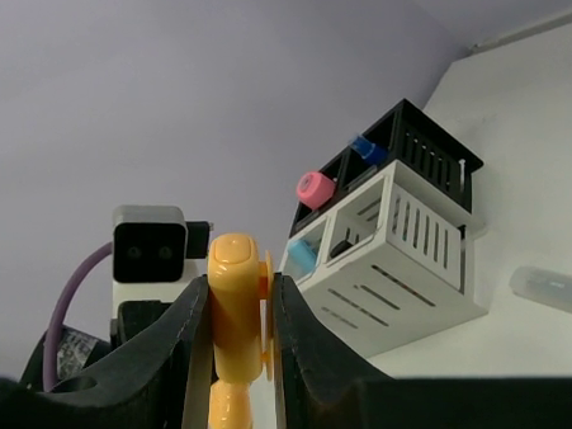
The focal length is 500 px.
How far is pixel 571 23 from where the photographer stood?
64.4cm

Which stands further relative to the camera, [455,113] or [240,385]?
[455,113]

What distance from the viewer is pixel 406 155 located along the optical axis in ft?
1.721

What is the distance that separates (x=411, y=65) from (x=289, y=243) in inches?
16.51

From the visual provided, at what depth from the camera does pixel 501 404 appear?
0.034 m

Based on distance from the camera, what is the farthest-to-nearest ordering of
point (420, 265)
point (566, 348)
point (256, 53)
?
point (256, 53)
point (420, 265)
point (566, 348)

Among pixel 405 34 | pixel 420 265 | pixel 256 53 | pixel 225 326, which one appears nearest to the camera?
pixel 225 326

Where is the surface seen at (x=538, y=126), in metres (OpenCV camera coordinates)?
(0.274, -0.096, 0.557)

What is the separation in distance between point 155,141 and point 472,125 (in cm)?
44.4

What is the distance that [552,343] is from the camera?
386mm

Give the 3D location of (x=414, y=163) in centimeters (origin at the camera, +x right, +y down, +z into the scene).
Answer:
(13.2, -5.3, 52.8)

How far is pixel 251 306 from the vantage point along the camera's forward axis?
0.135 m

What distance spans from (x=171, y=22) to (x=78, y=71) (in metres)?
0.153

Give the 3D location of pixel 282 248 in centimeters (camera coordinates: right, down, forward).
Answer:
(-0.7, 5.4, 80.7)

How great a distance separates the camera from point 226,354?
14.4cm

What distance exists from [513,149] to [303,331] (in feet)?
1.776

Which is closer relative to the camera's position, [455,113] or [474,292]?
[474,292]

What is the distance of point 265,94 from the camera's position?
777 mm

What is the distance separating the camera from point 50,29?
0.680m

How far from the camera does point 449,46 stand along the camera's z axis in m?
0.858

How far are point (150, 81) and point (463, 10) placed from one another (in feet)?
1.622

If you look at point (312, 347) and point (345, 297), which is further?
point (345, 297)

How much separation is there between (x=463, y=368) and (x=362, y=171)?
24.3 centimetres
